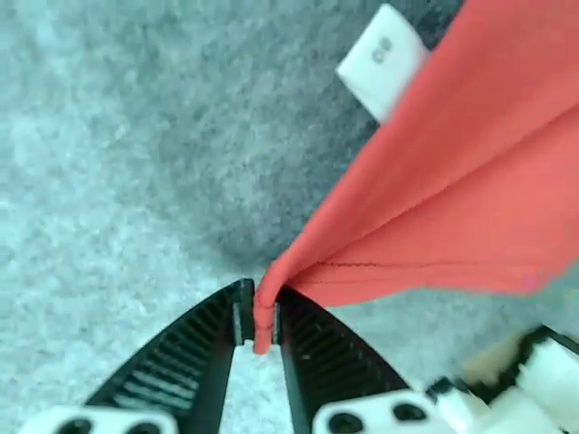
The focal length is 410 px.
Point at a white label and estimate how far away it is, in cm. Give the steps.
Position in the image: (384, 59)
Endpoints: (356, 43), (409, 81)
Span in pixels = √((409 - 356)² + (81 - 43)²) = 65 px
Actual span ≈ 1.6 cm
Distance from the camera = focal length · actual span / span in pixels = 410 · 1.6 / 65 = 10.1 cm
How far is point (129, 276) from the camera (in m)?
0.123
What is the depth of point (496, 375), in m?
0.217
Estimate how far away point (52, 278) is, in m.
0.117
